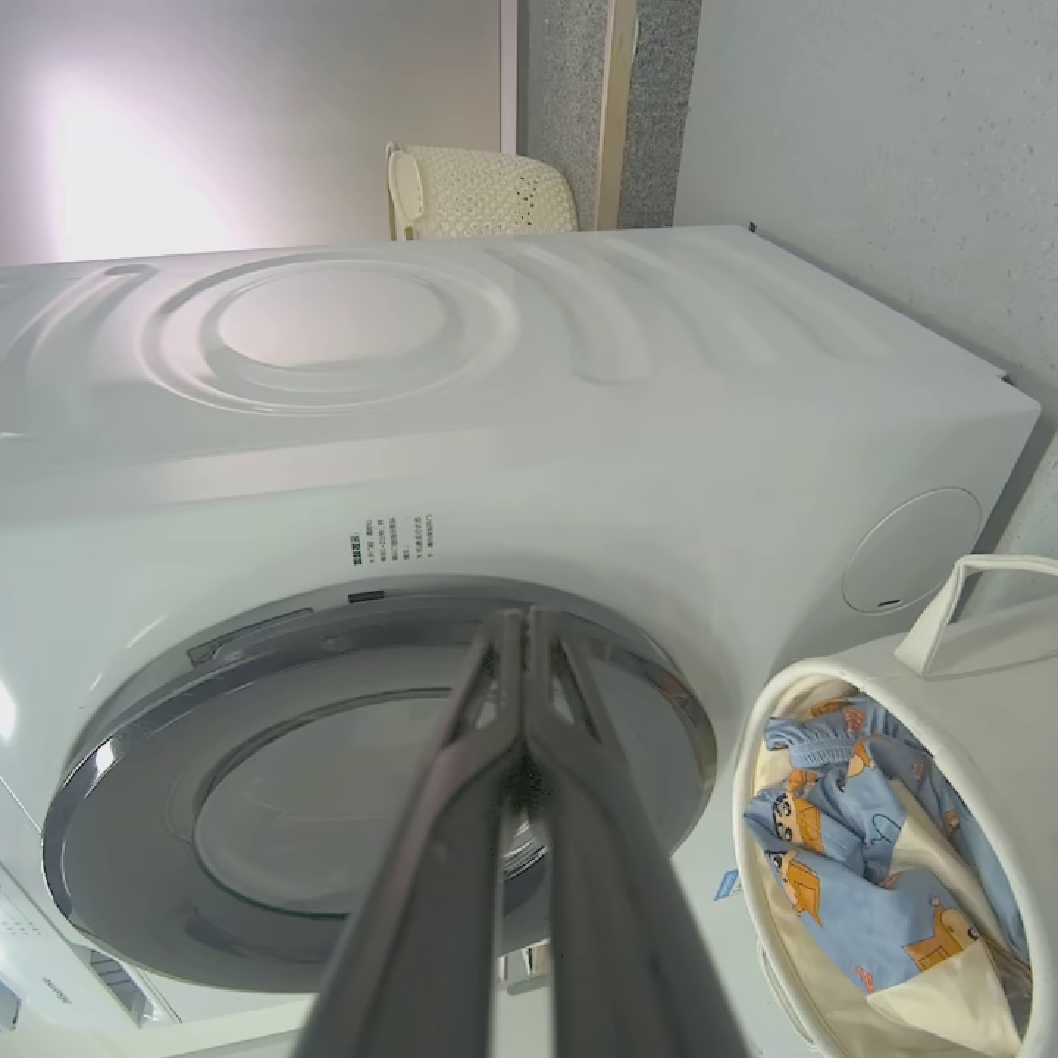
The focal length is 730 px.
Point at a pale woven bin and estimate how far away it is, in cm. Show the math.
Location: (462, 193)
Edge pixels: (390, 191), (569, 191)
Size in the image = 569 − 390 = 179 px
Physical size ≈ 24.9 cm
Depth = focal length × physical size ÷ size in the image = 730 × 24.9 ÷ 179 = 101.5 cm
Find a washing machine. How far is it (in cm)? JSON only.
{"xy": [77, 570], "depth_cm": 37.4}
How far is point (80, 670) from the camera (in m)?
0.414
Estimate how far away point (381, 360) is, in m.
0.477
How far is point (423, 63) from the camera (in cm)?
110.8
